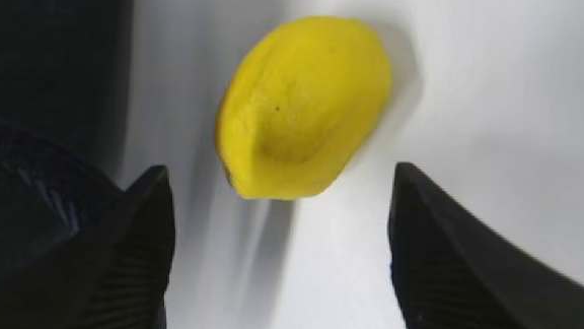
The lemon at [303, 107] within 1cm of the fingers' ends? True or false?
False
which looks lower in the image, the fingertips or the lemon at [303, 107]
The fingertips
